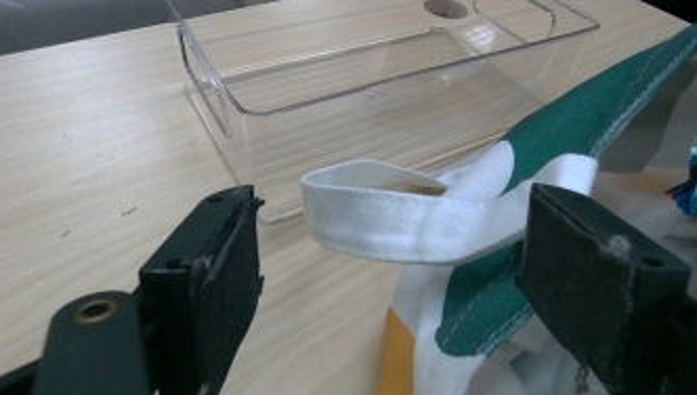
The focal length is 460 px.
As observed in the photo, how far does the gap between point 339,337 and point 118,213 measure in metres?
0.143

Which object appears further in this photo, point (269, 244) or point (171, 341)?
point (269, 244)

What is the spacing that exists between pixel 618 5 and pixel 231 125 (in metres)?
0.513

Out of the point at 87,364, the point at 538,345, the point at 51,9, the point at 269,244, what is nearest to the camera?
the point at 87,364

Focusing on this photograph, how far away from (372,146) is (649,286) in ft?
0.680

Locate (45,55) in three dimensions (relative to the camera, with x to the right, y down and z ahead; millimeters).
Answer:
(-238, -111, 356)

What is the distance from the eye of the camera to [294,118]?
21.9cm

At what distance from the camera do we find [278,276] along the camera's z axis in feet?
0.790

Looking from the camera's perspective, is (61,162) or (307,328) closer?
(307,328)

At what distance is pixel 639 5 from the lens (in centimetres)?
52.8

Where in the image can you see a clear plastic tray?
(353, 34)

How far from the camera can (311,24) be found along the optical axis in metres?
0.365

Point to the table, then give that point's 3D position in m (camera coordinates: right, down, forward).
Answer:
(38, 152), at (-0.193, -0.028, 0.285)

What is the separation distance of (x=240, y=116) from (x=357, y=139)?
0.070m

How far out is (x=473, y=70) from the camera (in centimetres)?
26.1

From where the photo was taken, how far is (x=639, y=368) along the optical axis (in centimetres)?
6.8

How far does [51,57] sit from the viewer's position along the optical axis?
35.5 cm

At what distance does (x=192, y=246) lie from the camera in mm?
74

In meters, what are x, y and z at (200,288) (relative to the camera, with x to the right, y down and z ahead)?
(-0.022, 0.014, 0.069)
